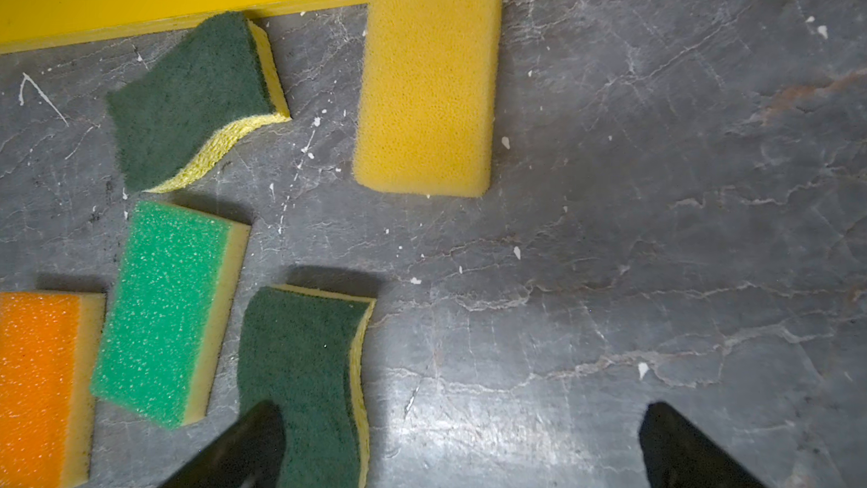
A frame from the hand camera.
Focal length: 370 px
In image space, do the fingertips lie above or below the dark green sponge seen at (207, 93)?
below

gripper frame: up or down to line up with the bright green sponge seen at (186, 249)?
down

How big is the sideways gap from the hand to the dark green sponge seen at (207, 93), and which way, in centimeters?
15.2 centimeters to the left

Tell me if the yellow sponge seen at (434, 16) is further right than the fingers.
no

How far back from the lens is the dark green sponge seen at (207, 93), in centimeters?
~22.3 centimeters

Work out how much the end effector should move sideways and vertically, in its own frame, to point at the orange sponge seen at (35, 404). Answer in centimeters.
27.2 centimeters to the left / 12.4 centimeters down

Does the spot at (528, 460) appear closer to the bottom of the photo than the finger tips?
yes

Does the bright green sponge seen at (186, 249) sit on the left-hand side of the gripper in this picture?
yes

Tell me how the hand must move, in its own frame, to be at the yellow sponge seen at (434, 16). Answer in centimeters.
1.3 centimeters to the left / 8.4 centimeters up / 15.3 centimeters forward

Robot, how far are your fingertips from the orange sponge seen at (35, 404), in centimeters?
~31.4 centimeters

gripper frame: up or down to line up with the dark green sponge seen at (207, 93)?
up

